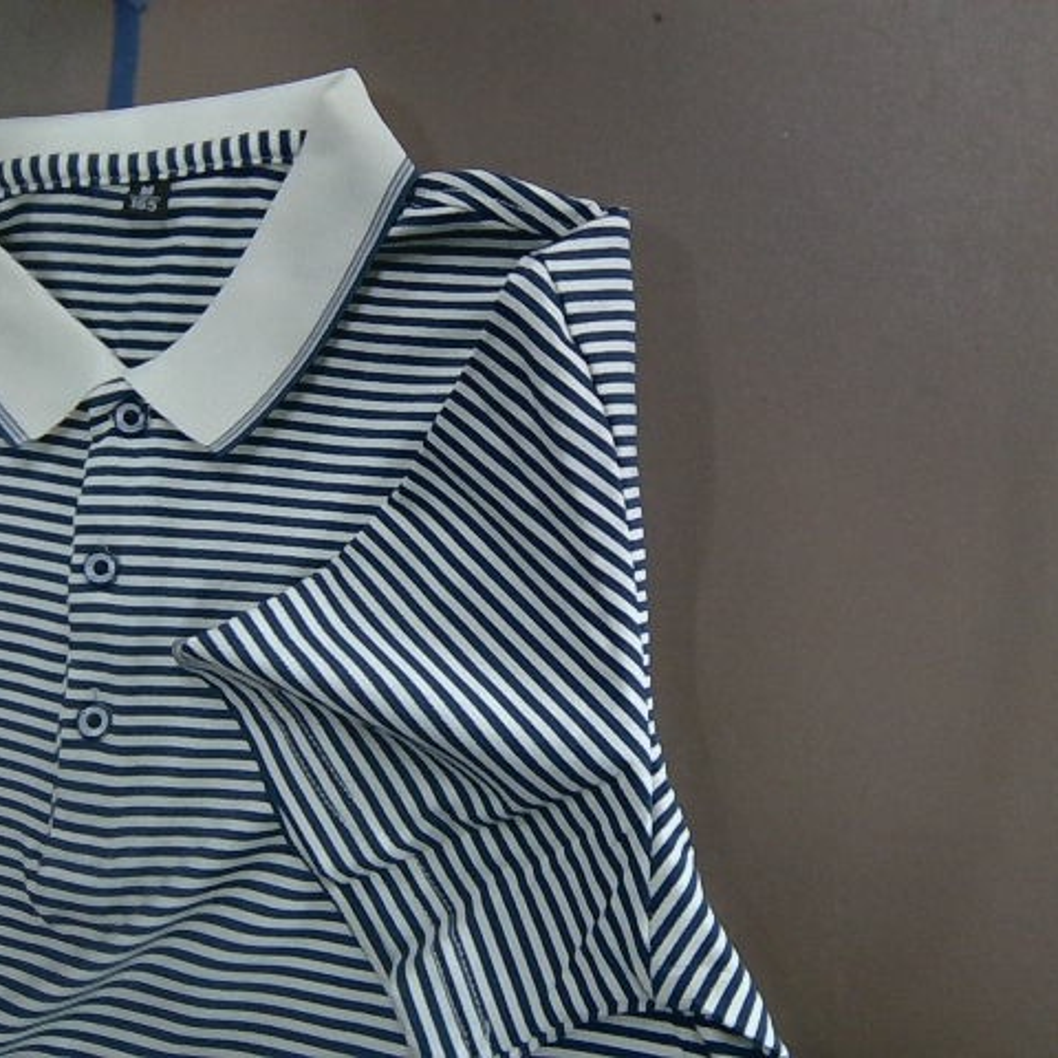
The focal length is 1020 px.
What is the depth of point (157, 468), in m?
0.332
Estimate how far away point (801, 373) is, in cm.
30.7
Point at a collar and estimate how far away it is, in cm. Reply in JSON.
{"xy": [20, 351], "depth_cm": 34.1}
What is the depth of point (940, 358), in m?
0.300
